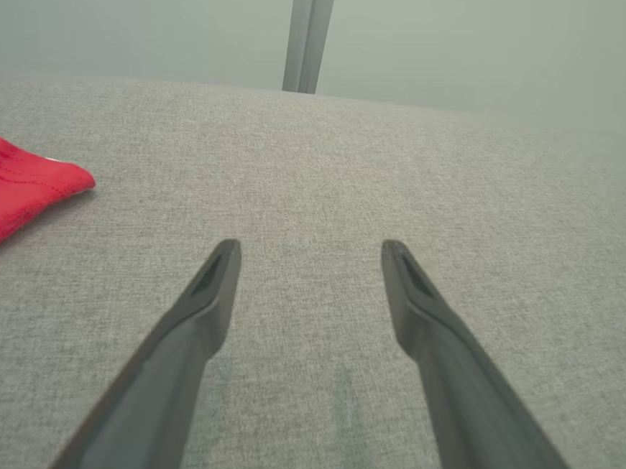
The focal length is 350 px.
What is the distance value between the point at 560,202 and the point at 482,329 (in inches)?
6.61

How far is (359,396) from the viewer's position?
0.449 ft

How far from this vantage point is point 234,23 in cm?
57.9

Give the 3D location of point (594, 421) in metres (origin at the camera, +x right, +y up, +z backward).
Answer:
(0.122, -0.081, -0.150)

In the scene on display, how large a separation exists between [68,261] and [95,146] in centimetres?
9.8

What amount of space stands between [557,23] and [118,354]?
3.149 feet

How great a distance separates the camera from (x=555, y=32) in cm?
72.9

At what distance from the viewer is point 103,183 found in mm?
190

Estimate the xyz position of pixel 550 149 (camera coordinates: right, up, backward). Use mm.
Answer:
(247, 88, -365)

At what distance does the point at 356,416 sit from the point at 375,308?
0.050 m

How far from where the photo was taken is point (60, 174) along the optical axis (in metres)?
0.166

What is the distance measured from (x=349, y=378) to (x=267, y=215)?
98mm

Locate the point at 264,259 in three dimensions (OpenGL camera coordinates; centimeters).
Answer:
(-2.4, -1.2, -17.3)

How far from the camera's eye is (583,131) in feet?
1.513

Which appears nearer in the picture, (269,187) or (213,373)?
(213,373)

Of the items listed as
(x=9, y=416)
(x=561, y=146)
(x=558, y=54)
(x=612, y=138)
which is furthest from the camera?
(x=558, y=54)

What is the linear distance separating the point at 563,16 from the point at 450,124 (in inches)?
23.70

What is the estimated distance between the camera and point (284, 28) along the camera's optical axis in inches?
23.80

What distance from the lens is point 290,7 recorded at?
0.585 m

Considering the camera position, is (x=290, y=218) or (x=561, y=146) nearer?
(x=290, y=218)

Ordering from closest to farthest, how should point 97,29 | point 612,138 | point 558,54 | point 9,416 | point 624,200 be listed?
point 9,416
point 624,200
point 612,138
point 97,29
point 558,54

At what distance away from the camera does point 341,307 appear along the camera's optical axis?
162mm

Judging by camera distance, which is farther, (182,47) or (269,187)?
(182,47)
